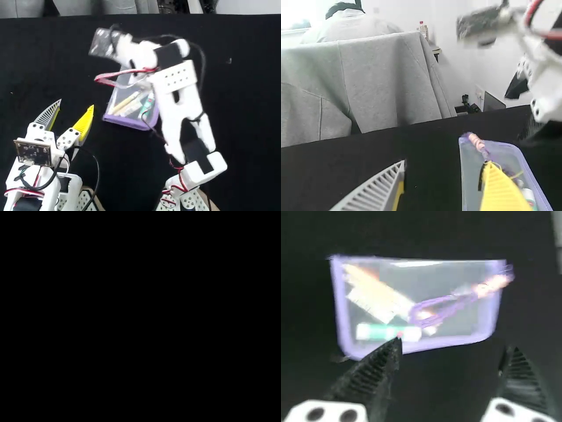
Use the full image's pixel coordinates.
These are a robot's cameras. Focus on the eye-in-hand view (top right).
Could you estimate how far the spot at (457, 175) is from the camera? I need it in mm. Roughly is fine. Leave out the unit.
359
Can you tell how far the spot at (296, 203) is from the camera? I need it in mm. Roughly is fine. Leave out the unit.
351
How far does the camera sit from the spot at (458, 190)? I need it in mm. Roughly is fine. Leave out the unit.
334
How far does the spot at (452, 187) lie from the point of view of this shot? I need it in mm. Roughly is fine. Leave out the unit.
339
What's the straight distance from the spot at (296, 203) over to the spot at (458, 190)? I need it in mm. Roughly is fine. Leave out the unit.
283
Between the spot at (452, 187) and the spot at (457, 175), how far is it? I need it in mm. Roughly is fine. Leave out the unit.
26
